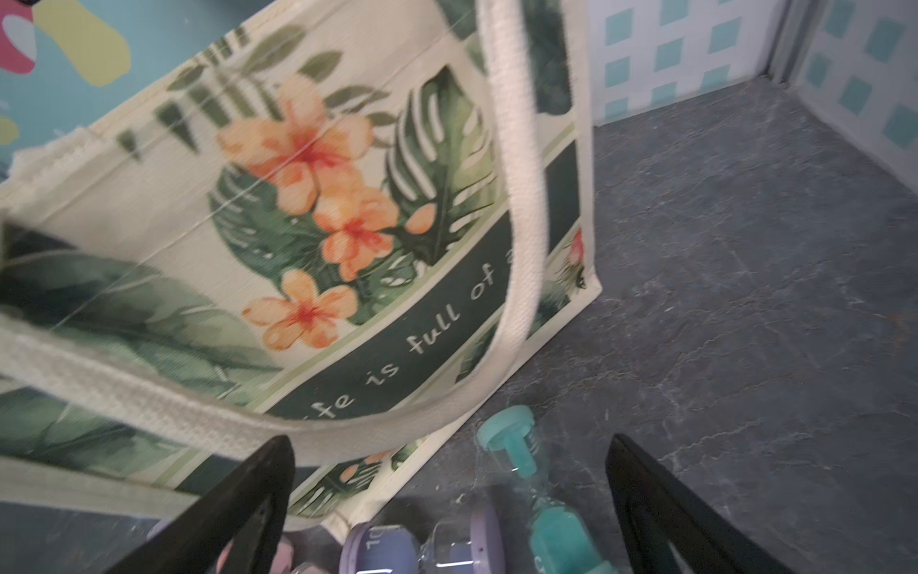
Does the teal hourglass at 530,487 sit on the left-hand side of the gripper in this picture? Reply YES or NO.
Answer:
NO
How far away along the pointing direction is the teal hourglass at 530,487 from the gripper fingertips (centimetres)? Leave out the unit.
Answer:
8.2
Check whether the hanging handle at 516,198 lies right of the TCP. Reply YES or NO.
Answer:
YES
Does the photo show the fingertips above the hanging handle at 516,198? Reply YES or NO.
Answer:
NO
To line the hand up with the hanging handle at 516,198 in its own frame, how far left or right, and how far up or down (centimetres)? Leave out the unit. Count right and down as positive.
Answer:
[2.7, -5.5]
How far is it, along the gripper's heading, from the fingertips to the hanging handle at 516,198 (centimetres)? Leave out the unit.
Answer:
7.9
